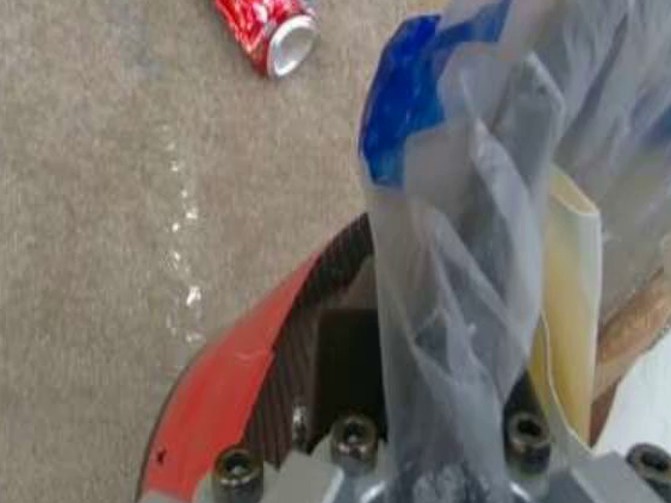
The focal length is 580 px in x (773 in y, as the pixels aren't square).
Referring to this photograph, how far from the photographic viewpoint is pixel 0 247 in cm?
42.5

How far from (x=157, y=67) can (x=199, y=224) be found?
0.118 meters

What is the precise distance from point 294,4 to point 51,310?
11.15 inches

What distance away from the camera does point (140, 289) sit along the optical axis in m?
0.450

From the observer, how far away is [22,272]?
425 millimetres

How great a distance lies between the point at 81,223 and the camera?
45.1 centimetres

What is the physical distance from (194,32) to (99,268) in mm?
194

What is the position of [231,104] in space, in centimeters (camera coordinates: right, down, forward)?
(-9.2, -9.9, 53.2)

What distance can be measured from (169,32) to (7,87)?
13.8cm

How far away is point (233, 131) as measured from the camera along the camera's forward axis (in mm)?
523

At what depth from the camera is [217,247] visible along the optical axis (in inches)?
19.01

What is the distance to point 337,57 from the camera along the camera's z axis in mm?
593

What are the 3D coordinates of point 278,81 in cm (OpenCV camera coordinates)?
(-5.3, -11.9, 55.7)

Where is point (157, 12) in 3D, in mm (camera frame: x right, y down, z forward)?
(-159, -161, 537)

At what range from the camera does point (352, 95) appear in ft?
1.912

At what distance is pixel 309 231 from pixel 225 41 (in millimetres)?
158

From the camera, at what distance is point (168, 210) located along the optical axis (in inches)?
18.84
